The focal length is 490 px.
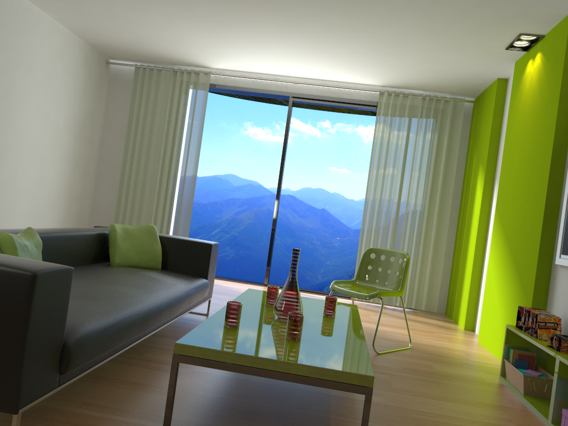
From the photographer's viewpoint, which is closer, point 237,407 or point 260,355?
point 260,355

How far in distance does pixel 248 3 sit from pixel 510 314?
3.30 m

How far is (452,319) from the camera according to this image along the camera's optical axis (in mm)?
5609

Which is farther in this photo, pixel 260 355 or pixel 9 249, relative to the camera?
pixel 9 249

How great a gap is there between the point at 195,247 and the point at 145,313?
140 centimetres

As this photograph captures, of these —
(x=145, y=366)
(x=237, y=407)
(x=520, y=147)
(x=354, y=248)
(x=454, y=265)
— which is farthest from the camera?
(x=354, y=248)

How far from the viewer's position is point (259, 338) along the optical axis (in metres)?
2.25

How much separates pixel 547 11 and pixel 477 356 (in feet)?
8.76

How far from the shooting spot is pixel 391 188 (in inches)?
235

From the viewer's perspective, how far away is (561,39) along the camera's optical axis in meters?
3.61

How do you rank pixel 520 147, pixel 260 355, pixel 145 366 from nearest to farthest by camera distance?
pixel 260 355 → pixel 145 366 → pixel 520 147

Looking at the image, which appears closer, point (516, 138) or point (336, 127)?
point (516, 138)

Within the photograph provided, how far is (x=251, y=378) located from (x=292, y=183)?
9.83 m

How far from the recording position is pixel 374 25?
420cm

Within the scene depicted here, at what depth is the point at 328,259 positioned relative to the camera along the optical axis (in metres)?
12.3

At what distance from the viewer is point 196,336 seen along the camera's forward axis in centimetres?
213

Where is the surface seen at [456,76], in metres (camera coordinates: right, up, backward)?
(1.83, 1.45, -5.22)

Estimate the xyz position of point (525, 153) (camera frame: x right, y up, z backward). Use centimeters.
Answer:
(198, 49, -404)

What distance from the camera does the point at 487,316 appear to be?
4419 millimetres

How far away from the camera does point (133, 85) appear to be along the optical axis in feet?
20.8

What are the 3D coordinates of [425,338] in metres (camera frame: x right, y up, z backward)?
(1.27, -1.13, -4.43)

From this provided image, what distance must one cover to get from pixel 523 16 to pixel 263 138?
29.7ft

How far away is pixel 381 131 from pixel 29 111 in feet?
12.7
